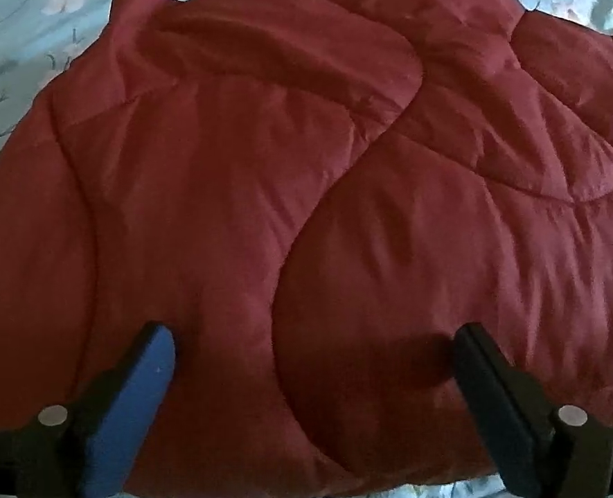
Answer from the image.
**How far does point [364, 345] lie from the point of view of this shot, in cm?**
Approximately 12.7 cm.

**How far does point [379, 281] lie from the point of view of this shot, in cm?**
Approximately 13.3 cm.

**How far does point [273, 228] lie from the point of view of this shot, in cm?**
Approximately 14.1 cm.

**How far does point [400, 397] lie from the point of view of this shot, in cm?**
Approximately 12.4 cm.

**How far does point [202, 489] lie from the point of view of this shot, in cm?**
Approximately 12.5 cm.

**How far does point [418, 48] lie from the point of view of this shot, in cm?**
Approximately 20.2 cm.

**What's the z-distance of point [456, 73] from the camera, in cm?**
Depth: 18.6 cm.

